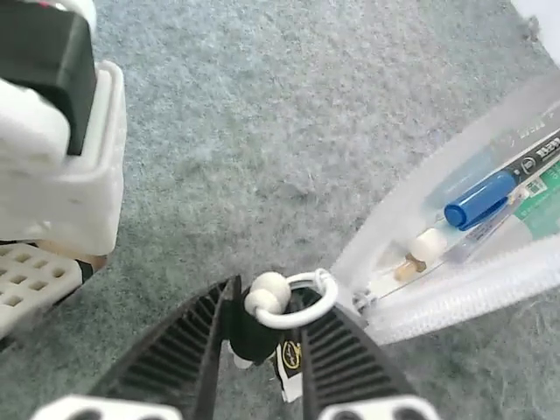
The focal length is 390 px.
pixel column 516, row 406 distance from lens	0.243 metres.
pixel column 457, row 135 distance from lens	0.332 metres.
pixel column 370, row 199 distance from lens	0.276 metres.
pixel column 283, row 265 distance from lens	0.236 metres.
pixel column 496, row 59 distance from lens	0.398 metres.
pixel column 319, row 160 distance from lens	0.277 metres.
